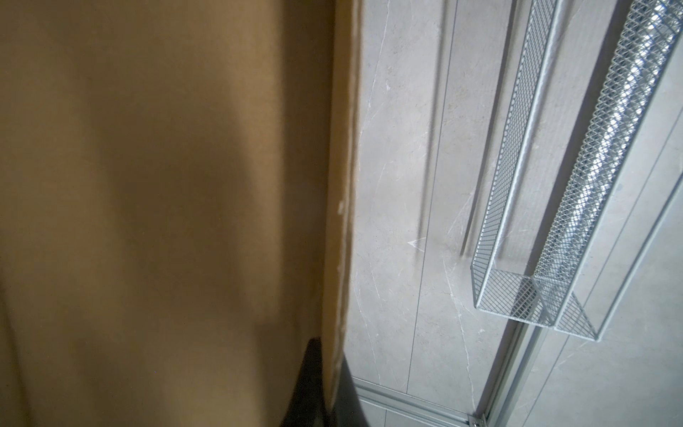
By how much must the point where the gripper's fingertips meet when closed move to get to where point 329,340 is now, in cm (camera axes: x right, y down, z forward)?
(0.2, -1.6, -2.4)

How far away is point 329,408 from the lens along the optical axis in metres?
0.065

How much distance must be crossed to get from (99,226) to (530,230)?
1.650 ft

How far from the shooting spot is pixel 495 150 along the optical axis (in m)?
0.352

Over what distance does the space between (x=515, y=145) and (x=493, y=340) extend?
0.372 meters

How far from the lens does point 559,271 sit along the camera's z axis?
0.351m

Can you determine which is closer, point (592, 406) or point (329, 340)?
point (329, 340)

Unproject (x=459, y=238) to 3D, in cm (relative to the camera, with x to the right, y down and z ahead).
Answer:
(23.5, 3.9, 42.0)

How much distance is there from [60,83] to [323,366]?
128 mm

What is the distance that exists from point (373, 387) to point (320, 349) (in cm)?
71.2

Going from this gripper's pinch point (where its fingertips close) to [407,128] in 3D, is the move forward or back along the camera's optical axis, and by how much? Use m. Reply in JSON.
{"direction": "forward", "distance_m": 0.285}

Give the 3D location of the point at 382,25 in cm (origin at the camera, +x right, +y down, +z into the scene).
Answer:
(8.1, -24.9, 33.7)

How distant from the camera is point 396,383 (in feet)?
2.063

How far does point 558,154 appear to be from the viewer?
1.085 ft

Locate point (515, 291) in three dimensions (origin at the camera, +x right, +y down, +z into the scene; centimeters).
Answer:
(28.3, 10.8, 35.7)

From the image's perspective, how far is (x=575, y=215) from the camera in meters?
0.324

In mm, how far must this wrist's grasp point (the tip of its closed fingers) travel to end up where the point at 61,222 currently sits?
115

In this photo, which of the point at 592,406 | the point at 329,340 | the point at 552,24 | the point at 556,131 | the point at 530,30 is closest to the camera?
the point at 329,340

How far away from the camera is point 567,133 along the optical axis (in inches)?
12.55

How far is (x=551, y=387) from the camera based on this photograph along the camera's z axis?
476 mm

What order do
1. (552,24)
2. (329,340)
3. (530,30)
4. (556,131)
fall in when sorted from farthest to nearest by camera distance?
1. (556,131)
2. (530,30)
3. (552,24)
4. (329,340)

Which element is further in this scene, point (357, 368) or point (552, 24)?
point (357, 368)

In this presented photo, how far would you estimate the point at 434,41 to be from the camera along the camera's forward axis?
0.326m

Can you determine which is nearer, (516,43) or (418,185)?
(516,43)

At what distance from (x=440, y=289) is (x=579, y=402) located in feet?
1.117

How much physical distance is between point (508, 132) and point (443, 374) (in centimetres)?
51.6

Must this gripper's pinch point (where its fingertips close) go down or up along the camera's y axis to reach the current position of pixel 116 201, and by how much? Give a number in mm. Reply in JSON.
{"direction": "up", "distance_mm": 55}
